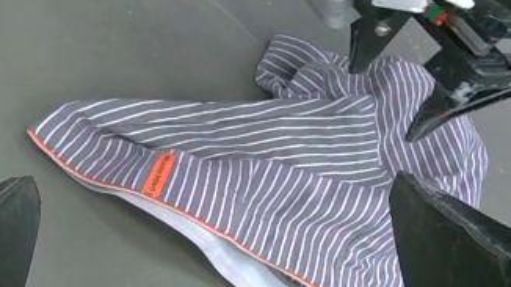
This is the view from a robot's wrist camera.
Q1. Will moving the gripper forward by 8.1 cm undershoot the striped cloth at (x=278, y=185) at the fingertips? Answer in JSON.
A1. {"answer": true}

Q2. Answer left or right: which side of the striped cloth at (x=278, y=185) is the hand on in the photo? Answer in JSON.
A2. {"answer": "left"}

